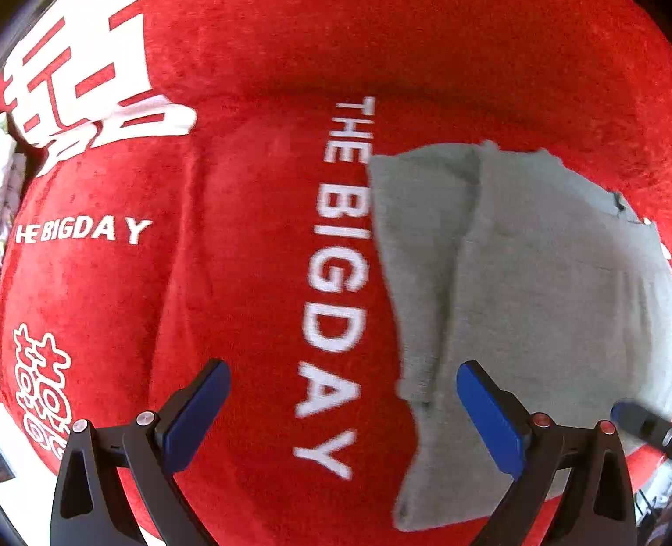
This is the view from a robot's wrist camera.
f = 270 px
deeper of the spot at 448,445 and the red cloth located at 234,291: The red cloth located at 234,291.
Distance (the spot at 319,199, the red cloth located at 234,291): 3.4 inches.
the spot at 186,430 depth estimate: 2.6 inches.
